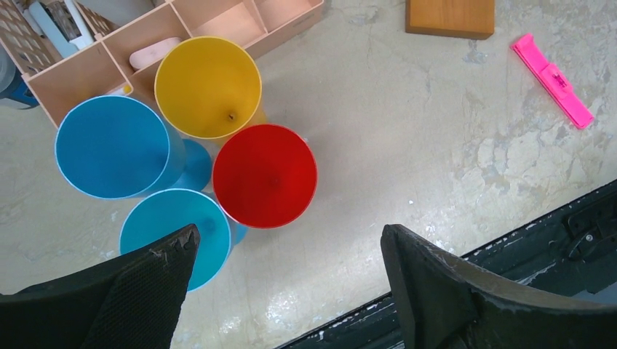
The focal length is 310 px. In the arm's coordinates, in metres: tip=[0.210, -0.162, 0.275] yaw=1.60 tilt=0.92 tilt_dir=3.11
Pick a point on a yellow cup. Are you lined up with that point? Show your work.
Yellow cup: pixel (209, 78)
Where the gripper would land if it went straight down: (292, 220)
Gap right in the picture ≈ -0.081 m
Gap up in the picture ≈ 0.132 m
Picture right, in the arm's axes = (cos(yaw), sin(yaw)) = (cos(1.60), sin(1.60)) = (-0.029, 1.000)
Picture up, in the arm's axes = (-sin(yaw), cos(yaw)) = (-1.000, -0.029)
Move = gap right · picture right + gap up · picture up = -0.081 · (-0.029, 1.000) + 0.132 · (-1.000, -0.029) = (-0.130, -0.085) m
New position = tip + move = (0.210, -0.162) + (-0.130, -0.085) = (0.080, -0.247) m
Length of the move = √((-0.130)² + (-0.085)²) = 0.155 m
Lined up (within 0.02 m)? 0.155 ≥ 0.02, so no
